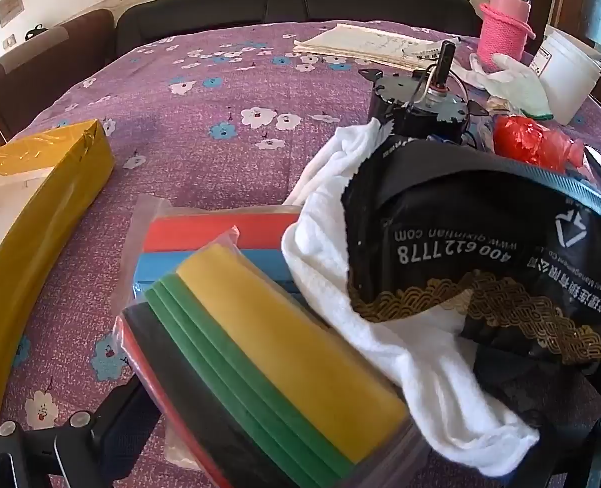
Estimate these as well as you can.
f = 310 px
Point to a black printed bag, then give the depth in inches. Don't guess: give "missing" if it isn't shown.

column 524, row 267, 2.5 in

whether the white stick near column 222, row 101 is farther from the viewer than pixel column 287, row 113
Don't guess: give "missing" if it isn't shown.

missing

